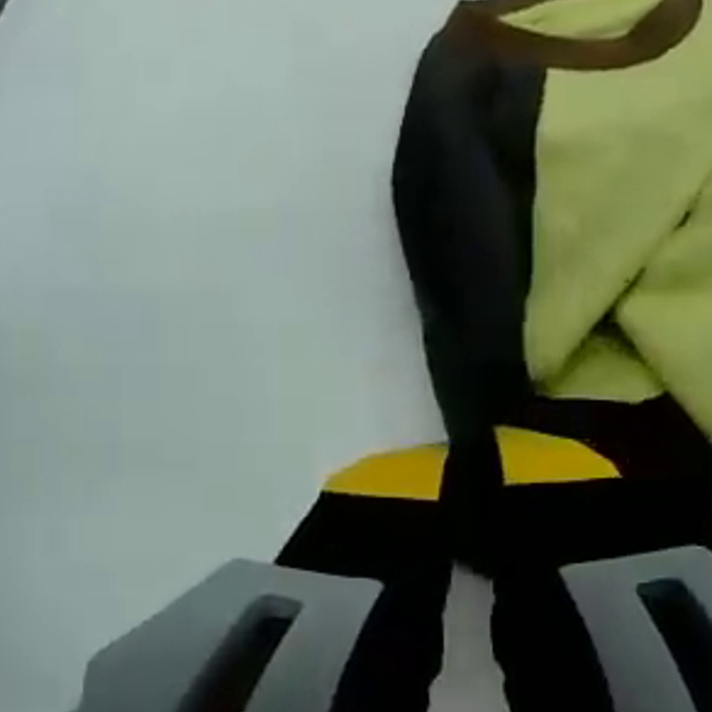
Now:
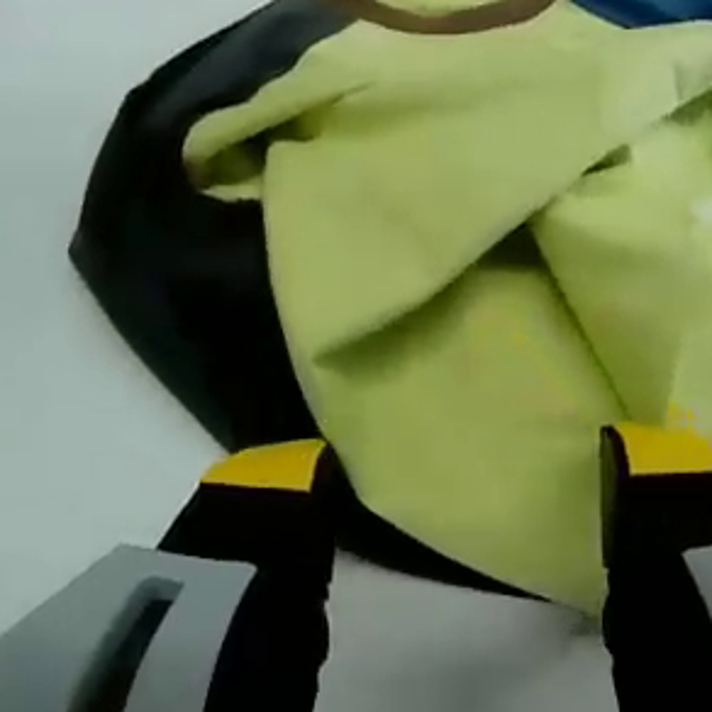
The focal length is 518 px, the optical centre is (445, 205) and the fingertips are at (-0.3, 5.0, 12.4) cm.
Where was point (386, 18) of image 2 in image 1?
[570, 56]
